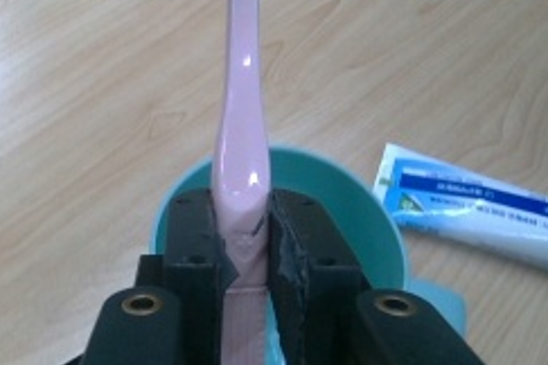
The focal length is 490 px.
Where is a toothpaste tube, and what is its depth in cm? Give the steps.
Location: (447, 201)
Opposite edges: (526, 261), (546, 198)
Apparent size = sqrt((546 - 526)^2 + (261 - 198)^2) = 66 px
True size ≈ 3.6 cm
Depth = focal length * true size / apparent size = 490 * 3.6 / 66 = 26.7 cm
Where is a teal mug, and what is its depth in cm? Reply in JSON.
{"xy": [307, 176], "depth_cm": 19.3}
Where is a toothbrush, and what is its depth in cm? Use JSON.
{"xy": [240, 156], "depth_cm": 11.4}
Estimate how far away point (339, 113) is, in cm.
32.7
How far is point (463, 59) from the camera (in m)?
0.36
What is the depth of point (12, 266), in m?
0.26
